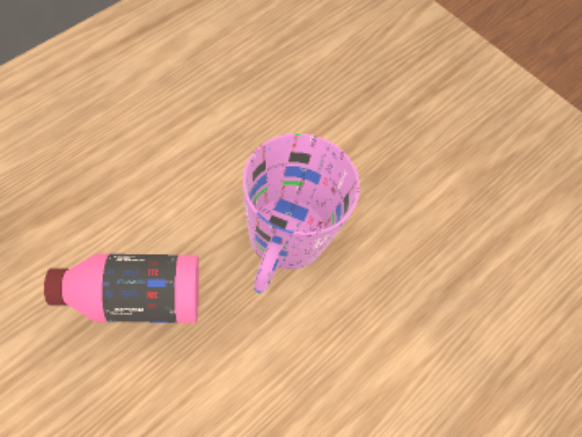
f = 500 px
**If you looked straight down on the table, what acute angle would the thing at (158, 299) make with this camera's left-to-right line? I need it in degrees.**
2

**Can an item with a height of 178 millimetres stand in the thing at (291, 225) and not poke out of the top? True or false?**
false

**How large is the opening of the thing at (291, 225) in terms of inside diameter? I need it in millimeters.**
85

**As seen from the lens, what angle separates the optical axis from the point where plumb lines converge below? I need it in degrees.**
29

